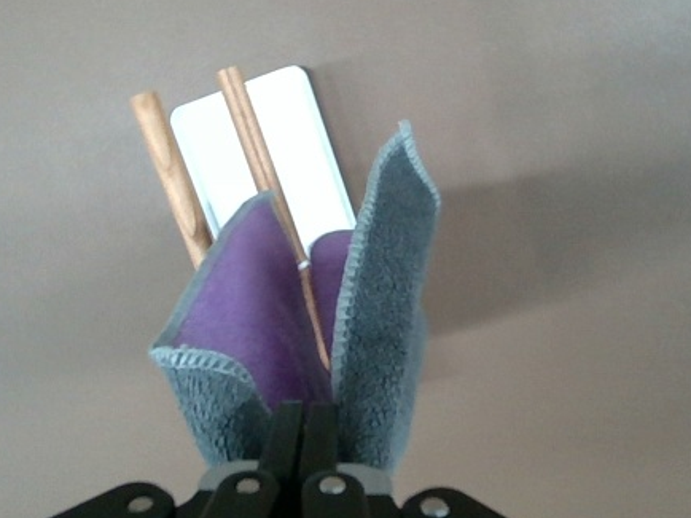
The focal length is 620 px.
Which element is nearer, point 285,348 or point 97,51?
point 285,348

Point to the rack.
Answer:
(284,150)

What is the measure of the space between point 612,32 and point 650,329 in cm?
21.1

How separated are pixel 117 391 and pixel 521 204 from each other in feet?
1.166

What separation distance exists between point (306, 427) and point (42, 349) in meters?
0.438

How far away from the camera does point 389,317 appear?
6.56 inches

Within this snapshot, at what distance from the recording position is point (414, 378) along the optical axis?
172 mm

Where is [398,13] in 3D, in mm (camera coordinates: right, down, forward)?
(37, -168, 414)

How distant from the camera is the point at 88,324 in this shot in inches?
19.74

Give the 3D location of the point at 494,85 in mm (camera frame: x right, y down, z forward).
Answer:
(103, -120, 419)

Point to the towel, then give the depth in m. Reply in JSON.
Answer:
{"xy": [379, 317], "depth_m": 0.166}

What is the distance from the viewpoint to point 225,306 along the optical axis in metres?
0.167

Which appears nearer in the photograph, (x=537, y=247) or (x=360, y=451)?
(x=360, y=451)

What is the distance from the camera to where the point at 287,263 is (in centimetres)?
20.1

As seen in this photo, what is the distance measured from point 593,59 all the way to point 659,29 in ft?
0.150

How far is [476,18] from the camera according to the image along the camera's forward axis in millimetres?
410

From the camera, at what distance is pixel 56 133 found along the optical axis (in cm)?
46.4

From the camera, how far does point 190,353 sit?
0.485 ft

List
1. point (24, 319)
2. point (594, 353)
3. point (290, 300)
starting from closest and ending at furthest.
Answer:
point (290, 300)
point (594, 353)
point (24, 319)
